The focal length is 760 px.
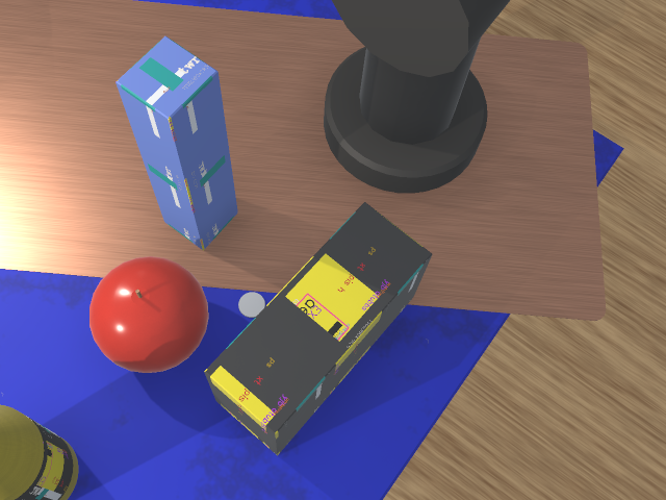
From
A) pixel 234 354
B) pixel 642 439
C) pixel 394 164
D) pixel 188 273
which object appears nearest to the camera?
pixel 234 354

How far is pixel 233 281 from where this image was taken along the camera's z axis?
0.594 meters

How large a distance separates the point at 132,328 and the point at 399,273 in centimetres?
18.0

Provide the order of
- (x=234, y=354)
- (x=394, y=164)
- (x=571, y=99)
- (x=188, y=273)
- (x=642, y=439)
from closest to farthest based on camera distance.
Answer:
(x=234, y=354)
(x=188, y=273)
(x=394, y=164)
(x=571, y=99)
(x=642, y=439)

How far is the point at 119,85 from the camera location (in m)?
0.439

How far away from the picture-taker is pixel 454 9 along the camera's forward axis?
16.81 inches

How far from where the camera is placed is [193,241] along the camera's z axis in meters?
0.599

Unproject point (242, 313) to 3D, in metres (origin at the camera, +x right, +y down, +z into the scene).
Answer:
(-0.069, 0.048, 0.582)

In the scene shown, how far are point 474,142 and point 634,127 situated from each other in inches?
45.62

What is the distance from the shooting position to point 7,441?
0.428 meters

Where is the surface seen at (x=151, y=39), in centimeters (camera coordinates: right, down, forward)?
(-16.3, -18.9, 68.1)

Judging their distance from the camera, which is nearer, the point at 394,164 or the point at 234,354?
the point at 234,354

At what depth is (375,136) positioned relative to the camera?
612 mm

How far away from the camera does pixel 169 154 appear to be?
0.476 meters

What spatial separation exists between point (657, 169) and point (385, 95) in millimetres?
1210

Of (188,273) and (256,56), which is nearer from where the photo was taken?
(188,273)

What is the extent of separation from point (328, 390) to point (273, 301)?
84mm

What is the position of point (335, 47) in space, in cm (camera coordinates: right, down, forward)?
(0.2, -18.3, 68.8)

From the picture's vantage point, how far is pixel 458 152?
2.002 ft

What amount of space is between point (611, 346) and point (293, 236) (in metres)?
1.009

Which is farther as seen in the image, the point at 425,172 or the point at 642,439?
the point at 642,439

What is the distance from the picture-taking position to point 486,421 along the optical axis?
136.3 cm

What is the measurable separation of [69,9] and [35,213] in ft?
0.670
